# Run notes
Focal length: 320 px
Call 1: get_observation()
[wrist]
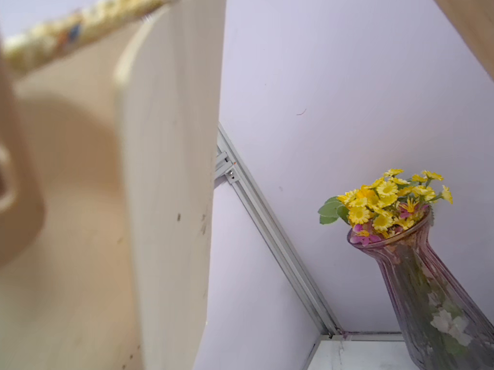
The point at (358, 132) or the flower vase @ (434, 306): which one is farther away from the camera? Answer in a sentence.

Between the flower vase @ (434, 306) and the point at (358, 132), the one that lies farther from the camera is the point at (358, 132).

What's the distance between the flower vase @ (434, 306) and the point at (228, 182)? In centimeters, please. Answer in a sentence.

The vector from the flower vase @ (434, 306) to the point at (228, 182) has a length of 35.7 cm.

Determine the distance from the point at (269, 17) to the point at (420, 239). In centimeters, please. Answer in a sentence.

The point at (269, 17) and the point at (420, 239) are 35.7 cm apart.

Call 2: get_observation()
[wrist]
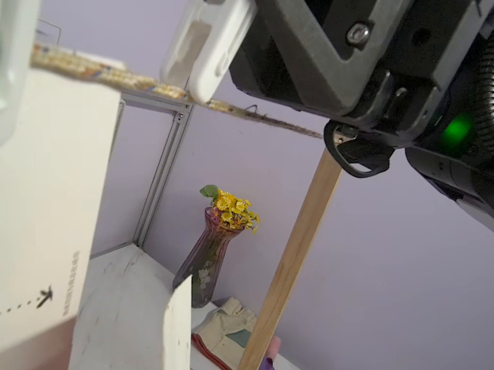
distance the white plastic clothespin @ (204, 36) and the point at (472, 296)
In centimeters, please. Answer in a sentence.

The point at (472, 296) lies at a distance from the white plastic clothespin @ (204, 36) of about 77.2 cm.

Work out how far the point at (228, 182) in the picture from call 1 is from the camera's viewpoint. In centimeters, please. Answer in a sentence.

From where the picture was taken, the point at (228, 182) in the picture from call 1 is about 64.7 cm away.

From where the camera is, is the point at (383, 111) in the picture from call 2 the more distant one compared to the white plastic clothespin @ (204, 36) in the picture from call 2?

Yes.

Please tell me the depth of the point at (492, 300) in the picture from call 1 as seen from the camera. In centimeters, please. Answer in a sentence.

The picture puts the point at (492, 300) in the picture from call 1 at a depth of 56.5 cm.

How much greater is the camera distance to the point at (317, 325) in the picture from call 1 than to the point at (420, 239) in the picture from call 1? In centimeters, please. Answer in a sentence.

Compared with the point at (420, 239) in the picture from call 1, the point at (317, 325) in the picture from call 1 is farther from the lens by 25.7 cm.

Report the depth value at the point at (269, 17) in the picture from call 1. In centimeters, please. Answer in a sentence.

From where the picture was taken, the point at (269, 17) in the picture from call 1 is about 53.8 cm away.

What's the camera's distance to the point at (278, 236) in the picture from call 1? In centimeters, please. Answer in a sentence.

As far as I can tell, the point at (278, 236) in the picture from call 1 is 67.4 cm from the camera.

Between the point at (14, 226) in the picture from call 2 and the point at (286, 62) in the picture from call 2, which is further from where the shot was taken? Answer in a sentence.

Between the point at (14, 226) in the picture from call 2 and the point at (286, 62) in the picture from call 2, the one that lies farther from the camera is the point at (286, 62) in the picture from call 2.

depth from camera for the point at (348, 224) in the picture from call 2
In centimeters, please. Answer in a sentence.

From where the picture was taken, the point at (348, 224) in the picture from call 2 is about 76.4 cm away.

